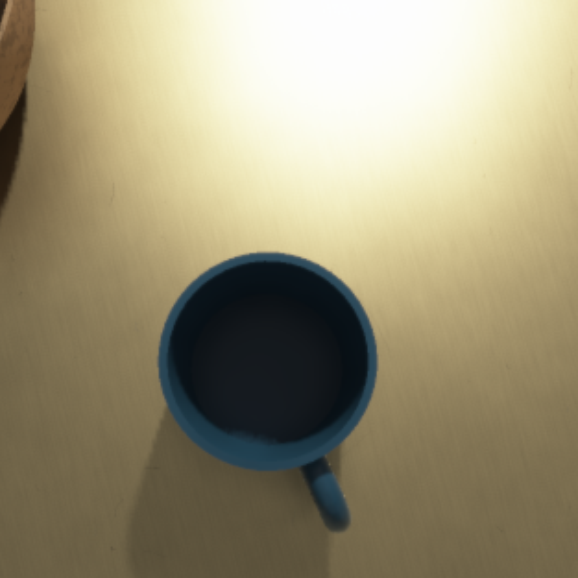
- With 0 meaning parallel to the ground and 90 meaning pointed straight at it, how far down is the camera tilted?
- 82 degrees
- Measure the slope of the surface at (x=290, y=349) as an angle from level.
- 0 degrees
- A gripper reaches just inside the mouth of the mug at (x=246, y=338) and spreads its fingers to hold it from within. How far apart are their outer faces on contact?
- 65 mm
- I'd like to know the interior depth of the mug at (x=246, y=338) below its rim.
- 65 mm
